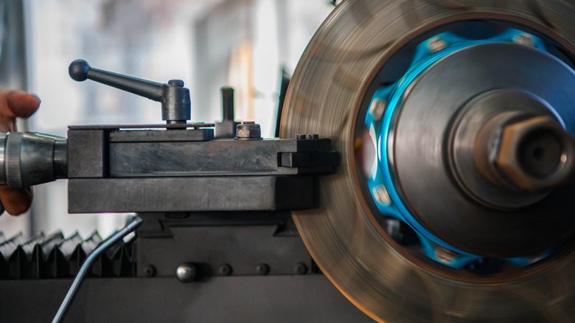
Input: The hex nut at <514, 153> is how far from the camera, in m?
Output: roughly 0.436 m
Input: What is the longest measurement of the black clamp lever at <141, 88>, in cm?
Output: roughly 10.6 cm
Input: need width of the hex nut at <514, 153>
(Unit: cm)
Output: roughly 4.9 cm
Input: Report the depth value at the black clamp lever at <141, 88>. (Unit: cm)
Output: roughly 55.8 cm
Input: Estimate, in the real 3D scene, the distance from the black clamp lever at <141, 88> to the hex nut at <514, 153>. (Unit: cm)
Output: roughly 30.4 cm
